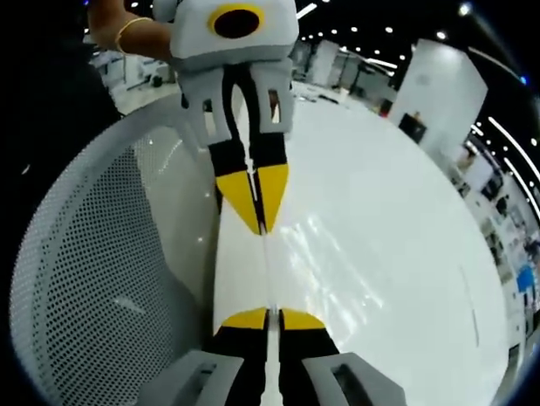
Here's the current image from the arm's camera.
| farther target (the point at (x=404, y=162), the point at (x=343, y=271)) | the point at (x=404, y=162) |
| farther target (the point at (x=270, y=273), the point at (x=385, y=90)) | the point at (x=385, y=90) |
| depth reading for the point at (x=222, y=258) | 20.5 centimetres |
